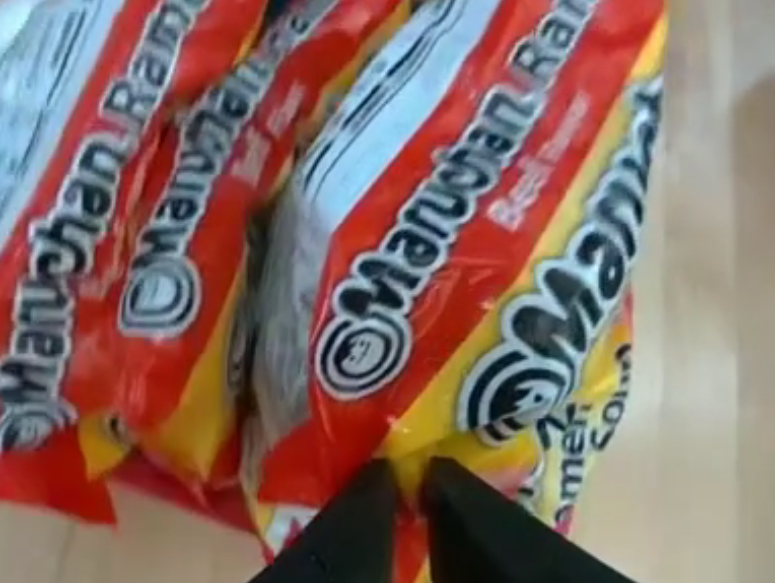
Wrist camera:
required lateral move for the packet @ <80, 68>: Left
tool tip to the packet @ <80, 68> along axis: 19 millimeters
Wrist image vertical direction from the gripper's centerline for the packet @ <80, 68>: Up
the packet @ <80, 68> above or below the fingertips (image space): Above
